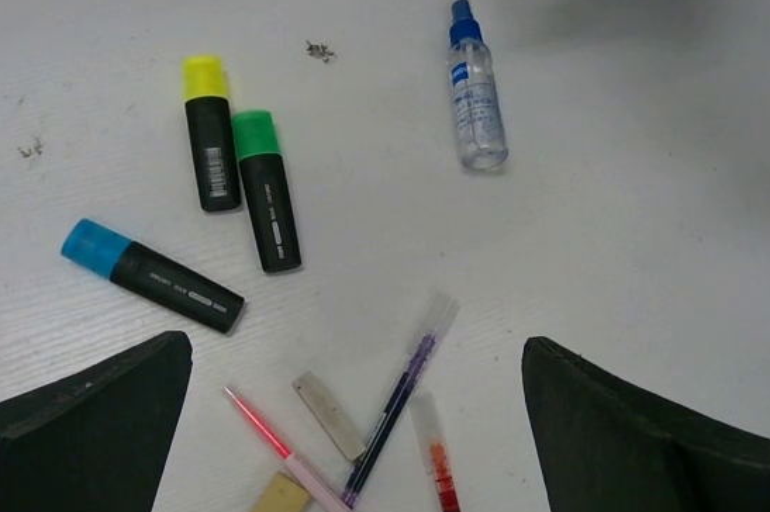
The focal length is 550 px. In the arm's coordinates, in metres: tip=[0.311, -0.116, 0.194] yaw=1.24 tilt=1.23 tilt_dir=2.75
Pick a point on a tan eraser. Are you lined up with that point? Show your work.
Tan eraser: at (283, 500)
Spot straight below the gripper: (315, 411)
Offset right in the picture ≈ -0.014 m
Offset up in the picture ≈ -0.045 m
Picture right, in the arm's axes = (cos(yaw), sin(yaw)) = (cos(1.24), sin(1.24)) = (0.325, 0.946)
Picture up, in the arm's axes = (-sin(yaw), cos(yaw)) = (-0.946, 0.325)
Move = offset right × picture right + offset up × picture up = -0.014 × (0.325, 0.946) + (-0.045) × (-0.946, 0.325) = (0.038, -0.028) m
Target = tip + move = (0.311, -0.116) + (0.038, -0.028) = (0.349, -0.144) m
Length of the move = √(0.038² + (-0.028)²) = 0.047 m
Lined up (within 0.02 m)? 0.047 ≥ 0.02, so no
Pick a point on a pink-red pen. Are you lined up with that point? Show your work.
Pink-red pen: at (296, 464)
Spot straight below the gripper: (315, 411)
Offset right in the picture ≈ -0.009 m
Offset up in the picture ≈ -0.027 m
Picture right, in the arm's axes = (cos(yaw), sin(yaw)) = (cos(1.24), sin(1.24)) = (0.325, 0.946)
Picture up, in the arm's axes = (-sin(yaw), cos(yaw)) = (-0.946, 0.325)
Move = offset right × picture right + offset up × picture up = -0.009 × (0.325, 0.946) + (-0.027) × (-0.946, 0.325) = (0.023, -0.017) m
Target = tip + move = (0.311, -0.116) + (0.023, -0.017) = (0.334, -0.133) m
Length of the move = √(0.023² + (-0.017)²) = 0.029 m
Lined up (within 0.02 m)? 0.029 ≥ 0.02, so no
